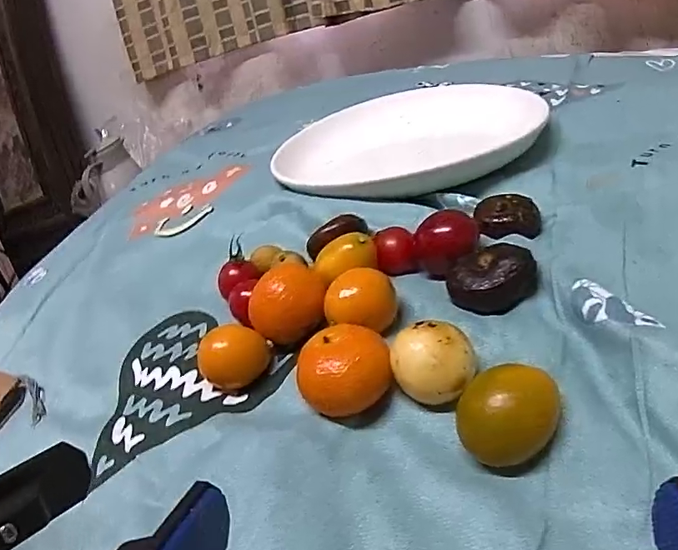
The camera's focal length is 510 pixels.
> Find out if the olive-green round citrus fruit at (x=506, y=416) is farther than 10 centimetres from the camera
yep
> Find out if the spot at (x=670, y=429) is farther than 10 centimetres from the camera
yep
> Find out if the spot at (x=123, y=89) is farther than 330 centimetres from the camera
nope
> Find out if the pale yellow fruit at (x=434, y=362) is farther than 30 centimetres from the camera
nope
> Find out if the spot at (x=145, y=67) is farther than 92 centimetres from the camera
yep
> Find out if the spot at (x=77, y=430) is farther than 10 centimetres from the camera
yep
